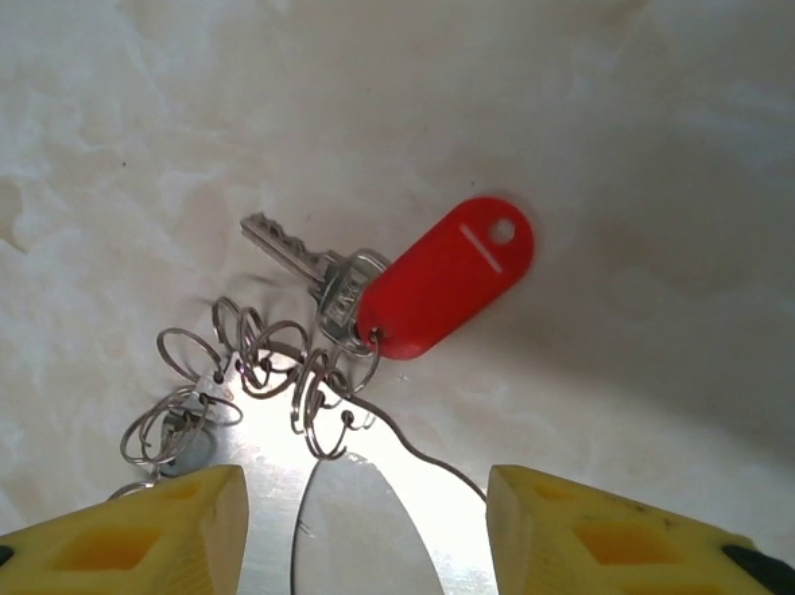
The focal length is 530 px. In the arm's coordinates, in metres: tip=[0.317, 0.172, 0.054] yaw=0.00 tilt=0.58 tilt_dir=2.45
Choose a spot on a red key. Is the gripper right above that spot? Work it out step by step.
Red key: at (476, 252)
Where the gripper would land: (446, 416)
Gap right in the picture ≈ 0.007 m
Gap up in the picture ≈ 0.041 m
Picture right, in the arm's axes = (cos(yaw), sin(yaw)) = (cos(0.00), sin(0.00)) = (1.000, 0.000)
Picture up, in the arm's axes = (-sin(yaw), cos(yaw)) = (0.000, 1.000)
Move = gap right * picture right + gap up * picture up = 0.007 * (1.000, 0.000) + 0.041 * (0.000, 1.000) = (0.007, 0.041) m
Target = tip + move = (0.317, 0.172) + (0.007, 0.041) = (0.324, 0.213) m
Distance to move = sqrt(0.007^2 + 0.041^2) = 0.042 m
Lined up (within 0.02 m)? 0.042 >= 0.02, so no
